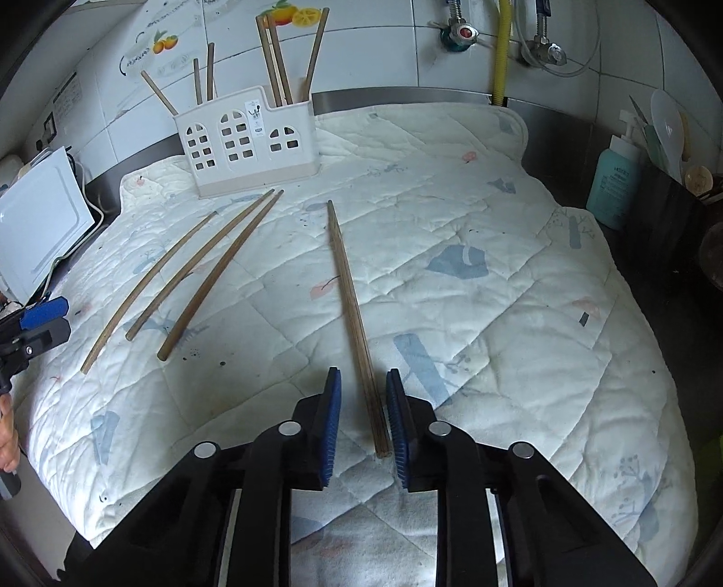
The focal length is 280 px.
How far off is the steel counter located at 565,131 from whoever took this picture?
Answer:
28.7 cm.
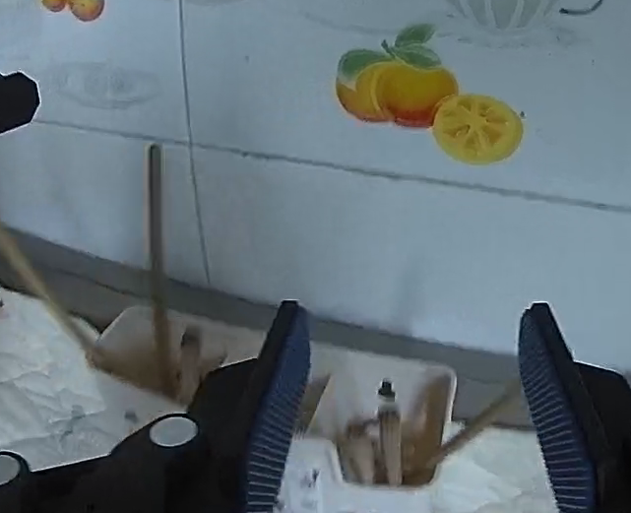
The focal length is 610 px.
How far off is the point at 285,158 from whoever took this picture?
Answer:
34.9 cm.
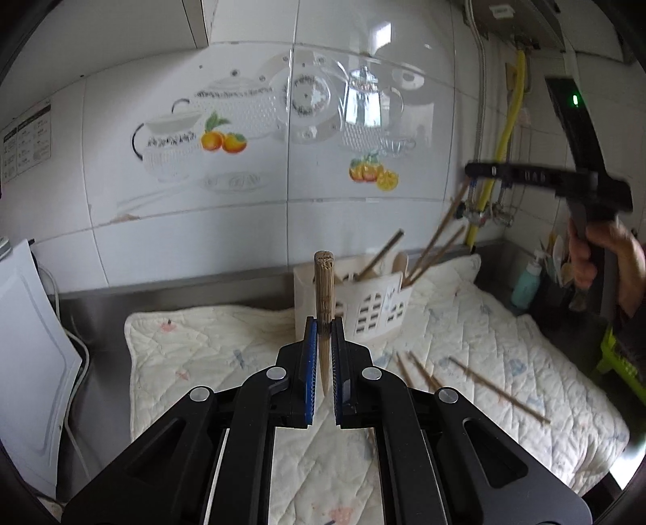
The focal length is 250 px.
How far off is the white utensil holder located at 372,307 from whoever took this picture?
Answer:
35.6 cm.
